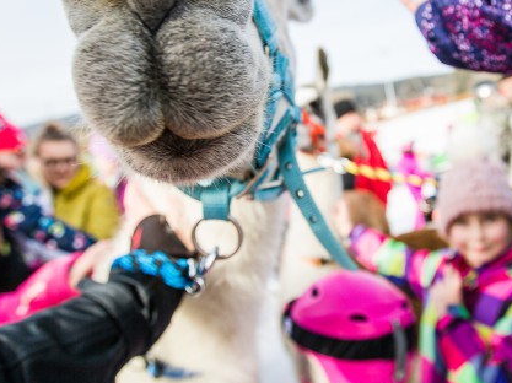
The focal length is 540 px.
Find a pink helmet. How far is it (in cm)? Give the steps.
Position in the image: (354, 332)
Edges: (308, 289), (403, 378)
Size in pixels = √((403 - 308)² + (378 - 289)²) = 130 px
Real size ≈ 19.5 cm
Distance = focal length × real size / size in pixels = 540 × 19.5 / 130 = 81.0 cm
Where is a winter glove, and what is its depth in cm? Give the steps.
Position in the image: (154, 270)
Edges: (151, 215), (155, 341)
Size in pixels = √((155 - 151)² + (341 - 215)²) = 126 px
Real size ≈ 13.7 cm
Distance = focal length × real size / size in pixels = 540 × 13.7 / 126 = 58.7 cm
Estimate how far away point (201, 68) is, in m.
0.40
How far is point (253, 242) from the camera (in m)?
0.68
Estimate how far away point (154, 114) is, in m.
0.41
